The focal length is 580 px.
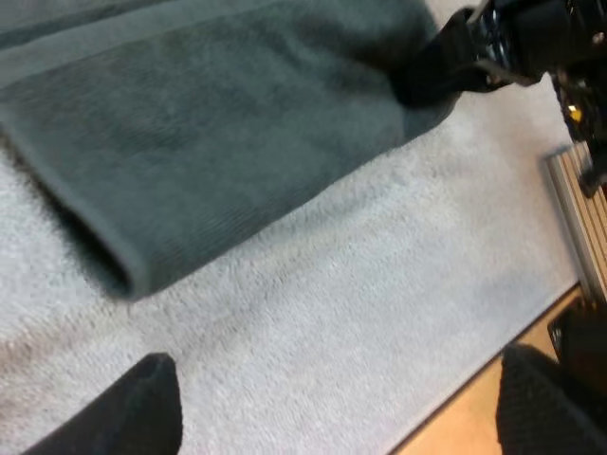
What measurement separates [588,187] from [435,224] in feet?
0.765

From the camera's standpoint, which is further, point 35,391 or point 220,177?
point 220,177

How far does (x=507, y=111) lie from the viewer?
53.3 centimetres

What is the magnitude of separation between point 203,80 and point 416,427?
24.9 centimetres

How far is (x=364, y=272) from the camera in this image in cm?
36.8

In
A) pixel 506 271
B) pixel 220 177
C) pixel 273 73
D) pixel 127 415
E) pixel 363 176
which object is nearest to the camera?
pixel 127 415

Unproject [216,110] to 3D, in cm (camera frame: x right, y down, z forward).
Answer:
(-5.3, -6.9, 31.2)

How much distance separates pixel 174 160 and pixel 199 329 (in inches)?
3.36

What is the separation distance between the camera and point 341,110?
1.217 feet

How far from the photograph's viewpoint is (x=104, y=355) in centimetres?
25.1

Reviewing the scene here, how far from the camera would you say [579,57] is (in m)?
0.313

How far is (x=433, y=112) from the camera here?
0.425 meters

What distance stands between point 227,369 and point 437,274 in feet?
0.621

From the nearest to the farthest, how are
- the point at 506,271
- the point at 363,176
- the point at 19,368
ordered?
the point at 19,368
the point at 363,176
the point at 506,271

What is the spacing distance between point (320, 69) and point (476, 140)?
0.183 metres

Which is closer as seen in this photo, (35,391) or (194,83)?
(35,391)

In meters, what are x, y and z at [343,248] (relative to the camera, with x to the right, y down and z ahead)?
(0.018, 0.007, 0.360)

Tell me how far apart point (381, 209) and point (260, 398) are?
0.156m

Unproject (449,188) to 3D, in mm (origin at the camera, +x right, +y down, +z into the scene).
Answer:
(103, -39, 448)

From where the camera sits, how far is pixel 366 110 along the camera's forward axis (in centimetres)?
38.4

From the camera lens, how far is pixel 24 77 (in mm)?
252

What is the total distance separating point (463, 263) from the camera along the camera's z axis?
44.2cm

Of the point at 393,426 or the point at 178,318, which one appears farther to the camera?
the point at 393,426
